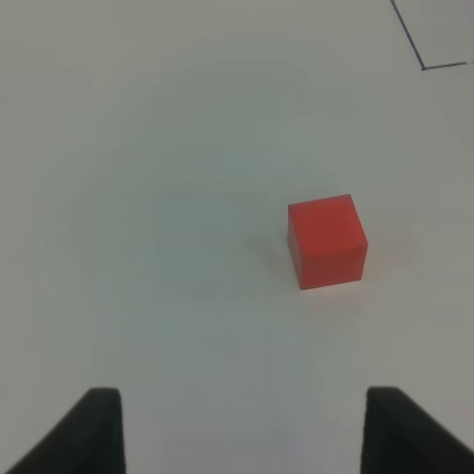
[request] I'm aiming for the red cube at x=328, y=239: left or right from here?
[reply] Horizontally, the red cube at x=328, y=239 is offset from the gripper to the right.
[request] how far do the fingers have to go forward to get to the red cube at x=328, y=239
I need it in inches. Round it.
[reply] Depth-wise, along the approach, the red cube at x=328, y=239 lies in front of the fingers by 9 in.
